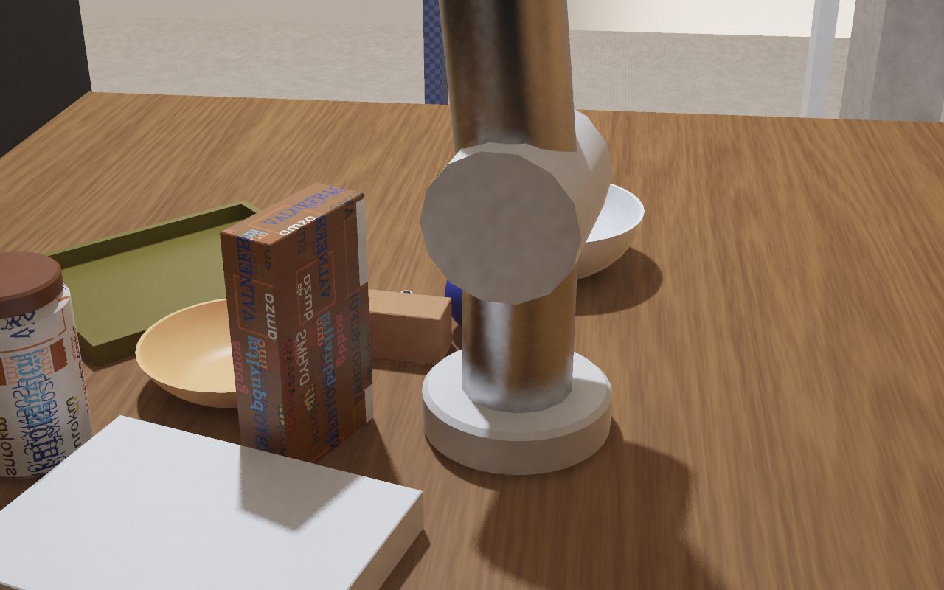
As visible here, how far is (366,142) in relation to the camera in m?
1.409

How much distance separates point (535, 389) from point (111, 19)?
16.898 feet

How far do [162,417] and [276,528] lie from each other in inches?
7.99

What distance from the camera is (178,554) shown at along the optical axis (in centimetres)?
69.7

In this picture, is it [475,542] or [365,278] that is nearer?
[475,542]

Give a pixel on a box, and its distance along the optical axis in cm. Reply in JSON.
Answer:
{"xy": [300, 322], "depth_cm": 77.3}

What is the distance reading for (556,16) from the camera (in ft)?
2.354

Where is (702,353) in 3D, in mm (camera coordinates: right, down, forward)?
(184, 47, 965)

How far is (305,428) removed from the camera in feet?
2.645

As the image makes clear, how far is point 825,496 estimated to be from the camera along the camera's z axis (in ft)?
2.609

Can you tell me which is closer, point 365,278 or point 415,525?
point 415,525

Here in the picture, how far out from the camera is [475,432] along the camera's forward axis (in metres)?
0.805

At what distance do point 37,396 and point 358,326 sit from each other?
213 millimetres

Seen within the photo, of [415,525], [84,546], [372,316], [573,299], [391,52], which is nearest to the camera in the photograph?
[84,546]

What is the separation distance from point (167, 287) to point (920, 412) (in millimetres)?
630

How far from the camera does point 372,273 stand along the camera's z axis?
3.594 ft

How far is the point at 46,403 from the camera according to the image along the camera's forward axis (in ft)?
2.593

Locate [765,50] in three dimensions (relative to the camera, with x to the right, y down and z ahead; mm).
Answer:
(1224, -1018, 5038)
